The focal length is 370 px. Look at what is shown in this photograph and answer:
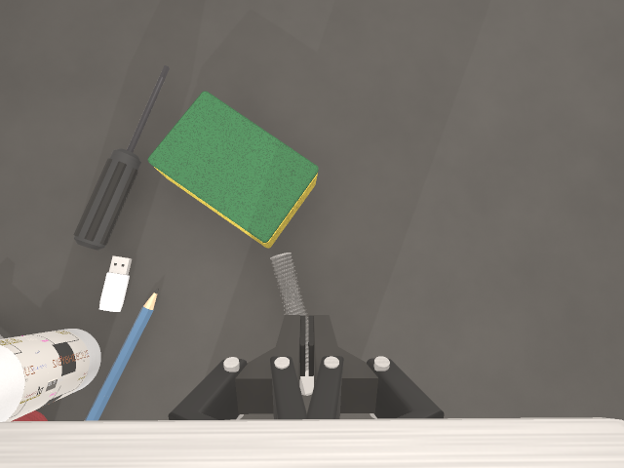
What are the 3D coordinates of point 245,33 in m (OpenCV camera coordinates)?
(-0.055, -0.164, 0.302)

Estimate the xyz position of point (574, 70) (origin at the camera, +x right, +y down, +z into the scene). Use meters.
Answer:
(0.222, -0.138, 0.311)

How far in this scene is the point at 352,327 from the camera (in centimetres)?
26.9

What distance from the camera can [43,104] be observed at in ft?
0.93

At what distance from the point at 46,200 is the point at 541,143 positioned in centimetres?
38.7

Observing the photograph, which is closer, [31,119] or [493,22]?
[31,119]

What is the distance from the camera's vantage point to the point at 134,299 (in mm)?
264

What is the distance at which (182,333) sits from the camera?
0.860 ft

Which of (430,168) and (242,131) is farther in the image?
(430,168)

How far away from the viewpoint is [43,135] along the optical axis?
28.0 cm

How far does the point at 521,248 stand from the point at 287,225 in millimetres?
181

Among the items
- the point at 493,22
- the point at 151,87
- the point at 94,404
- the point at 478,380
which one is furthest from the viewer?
the point at 493,22

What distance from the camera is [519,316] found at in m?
0.28

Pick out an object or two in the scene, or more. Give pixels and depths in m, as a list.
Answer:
- bolt [292,306]: 0.252 m
- sponge [235,169]: 0.245 m
- pencil [121,360]: 0.250 m
- screwdriver [113,185]: 0.256 m
- USB stick [115,285]: 0.258 m

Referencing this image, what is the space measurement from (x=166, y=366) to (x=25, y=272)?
0.12m

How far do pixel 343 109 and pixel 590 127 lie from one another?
0.671 ft

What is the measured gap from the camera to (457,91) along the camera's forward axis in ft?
0.99

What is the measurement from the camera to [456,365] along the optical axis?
0.27m
